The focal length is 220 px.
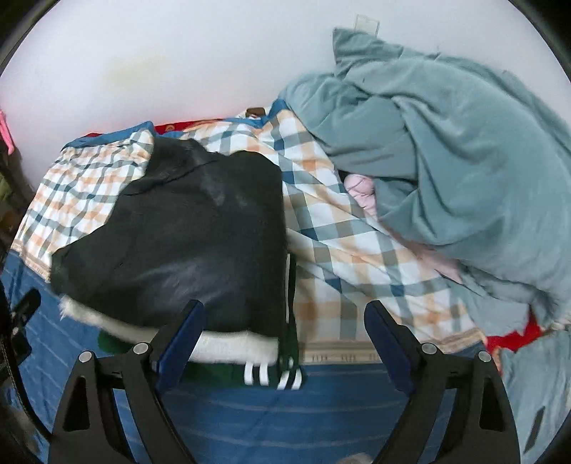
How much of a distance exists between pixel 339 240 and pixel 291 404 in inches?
12.68

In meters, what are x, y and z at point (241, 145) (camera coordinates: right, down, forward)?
(-0.105, -0.249, 0.517)

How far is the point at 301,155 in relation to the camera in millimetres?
484

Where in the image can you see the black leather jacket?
(186, 232)

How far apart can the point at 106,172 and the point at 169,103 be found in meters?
0.352

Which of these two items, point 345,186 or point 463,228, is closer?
point 463,228

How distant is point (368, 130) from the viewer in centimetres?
40.1

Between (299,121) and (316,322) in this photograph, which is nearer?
(316,322)

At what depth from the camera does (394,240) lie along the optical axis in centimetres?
42.3

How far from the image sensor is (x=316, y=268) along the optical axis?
0.408 metres

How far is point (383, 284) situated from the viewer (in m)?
0.399

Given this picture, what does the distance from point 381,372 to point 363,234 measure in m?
0.279

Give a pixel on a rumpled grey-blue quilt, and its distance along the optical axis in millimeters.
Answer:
(446, 161), 272 millimeters

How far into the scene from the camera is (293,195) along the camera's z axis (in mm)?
461

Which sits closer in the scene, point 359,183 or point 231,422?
point 231,422

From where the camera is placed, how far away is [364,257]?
1.374ft

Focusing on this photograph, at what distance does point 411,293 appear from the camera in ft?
1.283

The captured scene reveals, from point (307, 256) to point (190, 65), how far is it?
2.446 feet

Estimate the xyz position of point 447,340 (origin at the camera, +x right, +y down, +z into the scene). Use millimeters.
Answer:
(365, 216, 352)

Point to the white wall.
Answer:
[178,54]
